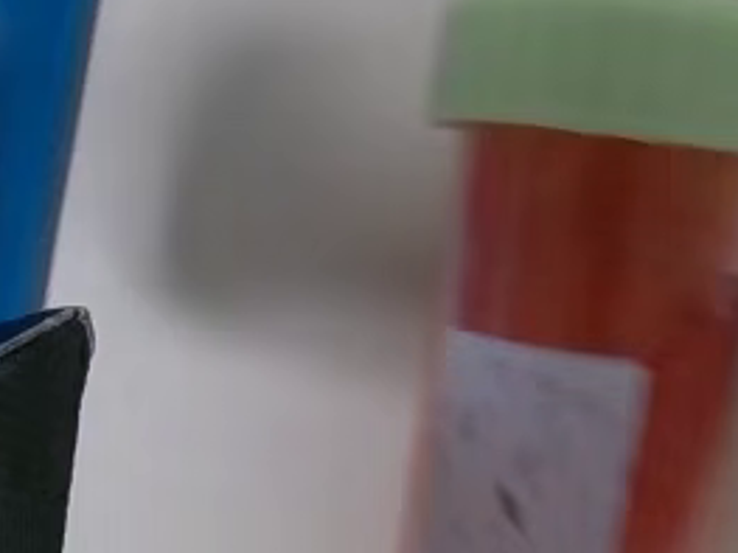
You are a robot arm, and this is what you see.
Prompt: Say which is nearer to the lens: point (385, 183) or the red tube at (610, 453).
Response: The nearer one is the red tube at (610, 453).

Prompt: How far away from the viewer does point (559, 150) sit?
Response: I'd say 9.2 cm.

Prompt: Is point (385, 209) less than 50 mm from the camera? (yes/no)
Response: No

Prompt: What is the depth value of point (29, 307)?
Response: The depth is 12.8 cm.

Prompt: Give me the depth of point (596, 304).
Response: Approximately 9.2 cm.

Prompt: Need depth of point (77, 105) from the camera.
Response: That's 12.6 cm.

